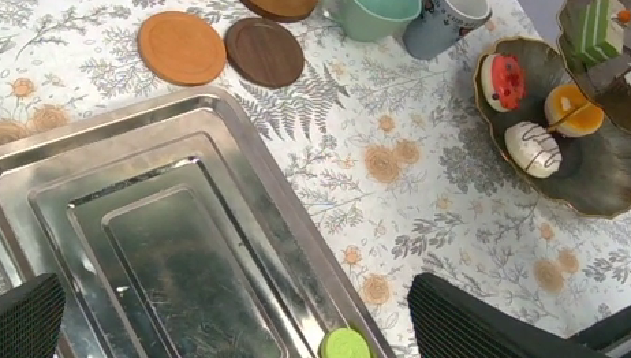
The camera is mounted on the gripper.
The stand at (608, 172) sits 29.9 inches from the camera.
The steel tray at (74, 166) is at a depth of 18.8 inches.
The additional distance from the camera to the spot at pixel (265, 191), beyond the spot at pixel (4, 245), is 5.1 inches.
